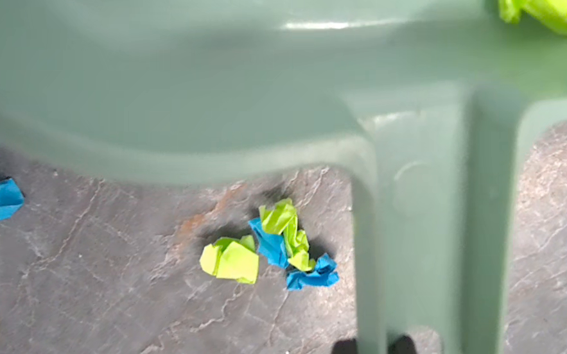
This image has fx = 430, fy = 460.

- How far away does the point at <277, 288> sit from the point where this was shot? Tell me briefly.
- 233 mm or so.
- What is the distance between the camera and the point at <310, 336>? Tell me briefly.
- The camera is 239 mm from the point at <310, 336>.
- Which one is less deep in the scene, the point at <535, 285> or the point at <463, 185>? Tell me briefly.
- Pretty sure it's the point at <463, 185>.
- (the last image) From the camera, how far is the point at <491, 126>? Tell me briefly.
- It's about 68 mm away.
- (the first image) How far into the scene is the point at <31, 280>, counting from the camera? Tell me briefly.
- Estimated at 248 mm.
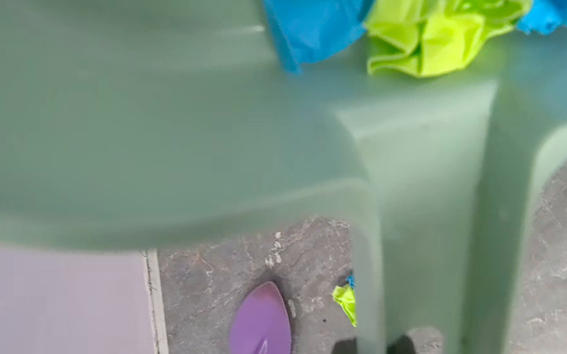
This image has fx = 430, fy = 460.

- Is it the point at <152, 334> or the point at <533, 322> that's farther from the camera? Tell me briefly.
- The point at <152, 334> is further.
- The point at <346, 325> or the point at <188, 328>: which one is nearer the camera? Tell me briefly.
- The point at <346, 325> is nearer the lens.
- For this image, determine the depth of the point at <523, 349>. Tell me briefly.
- 350 mm.
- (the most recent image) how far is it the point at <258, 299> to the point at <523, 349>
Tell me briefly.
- approx 250 mm
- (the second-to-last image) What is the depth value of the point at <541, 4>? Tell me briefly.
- 79 mm from the camera.
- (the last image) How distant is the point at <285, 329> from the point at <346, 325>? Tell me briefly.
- Somewhere around 61 mm.
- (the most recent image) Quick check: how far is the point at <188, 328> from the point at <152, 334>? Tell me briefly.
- ~62 mm
